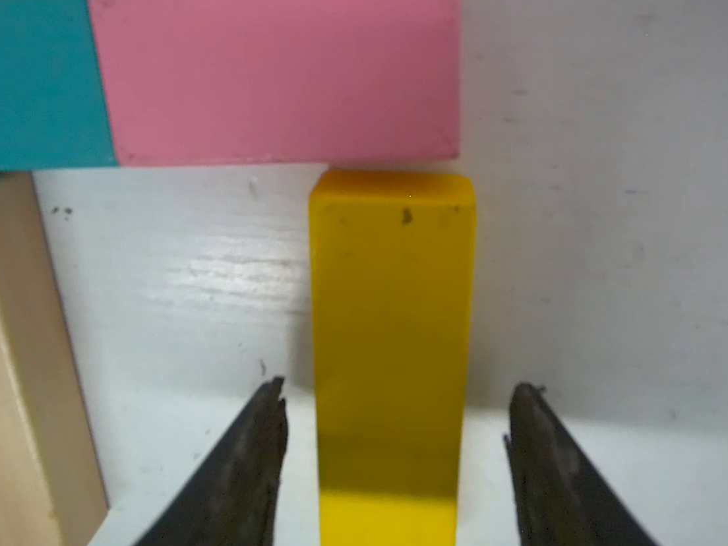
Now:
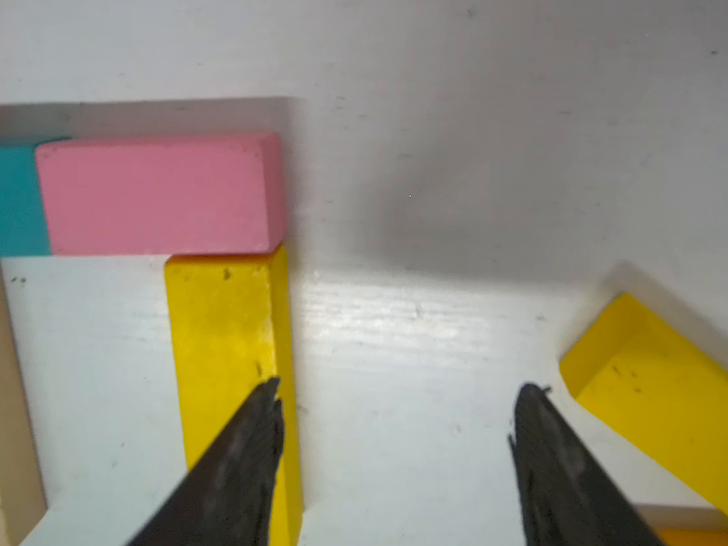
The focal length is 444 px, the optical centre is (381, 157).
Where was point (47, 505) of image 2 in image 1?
[108, 504]
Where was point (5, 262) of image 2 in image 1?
[42, 181]
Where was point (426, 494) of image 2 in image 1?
hidden
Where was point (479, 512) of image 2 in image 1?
[685, 522]
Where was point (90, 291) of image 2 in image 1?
[163, 226]
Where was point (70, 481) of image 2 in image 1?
[138, 477]
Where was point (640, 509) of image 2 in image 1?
out of view
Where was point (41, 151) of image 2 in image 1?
out of view
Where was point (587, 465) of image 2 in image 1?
on the gripper
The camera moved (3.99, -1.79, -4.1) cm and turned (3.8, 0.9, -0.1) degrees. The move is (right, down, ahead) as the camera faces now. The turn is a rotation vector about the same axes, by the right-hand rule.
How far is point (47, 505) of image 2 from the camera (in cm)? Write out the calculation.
Same point in image 1: (108, 504)
Lens distortion: small, but non-square pixels can throw off triangulation
Estimated depth ≈ 14.8 cm
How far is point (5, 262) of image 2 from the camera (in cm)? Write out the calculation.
Same point in image 1: (42, 181)
Lens distortion: small, but non-square pixels can throw off triangulation
Estimated depth ≈ 13.3 cm
